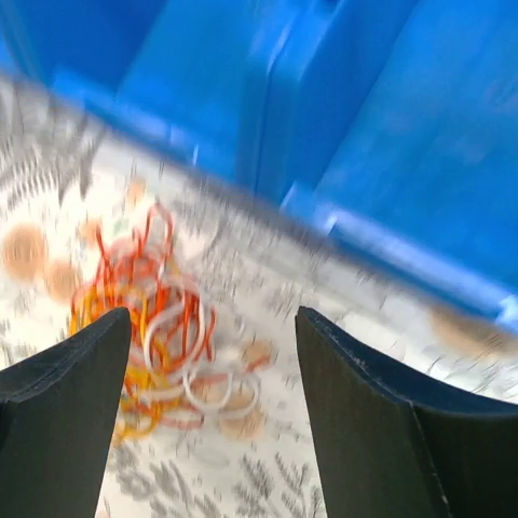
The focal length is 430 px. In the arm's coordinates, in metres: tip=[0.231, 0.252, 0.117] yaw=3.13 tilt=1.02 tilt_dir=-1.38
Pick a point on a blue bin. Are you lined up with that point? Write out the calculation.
Blue bin: pixel (437, 183)
Spot straight below the gripper: (270, 316)
Error right in the image ≈ 0.092 m
Error up in the image ≈ 0.071 m
Image right, in the arm's axes = (cos(yaw), sin(yaw)) = (cos(3.13), sin(3.13)) = (-1.000, 0.012)
Image up, in the arm's axes = (-sin(yaw), cos(yaw)) = (-0.012, -1.000)
Move = error right × image right + error up × image up = 0.092 × (-1.000, 0.012) + 0.071 × (-0.012, -1.000) = (-0.093, -0.070) m
Target = tip + move = (0.231, 0.252) + (-0.093, -0.070) = (0.138, 0.182) m
Distance to move = √((-0.093)² + (-0.070)²) = 0.116 m
Lined up (within 0.02 m)? 0.116 ≥ 0.02, so no
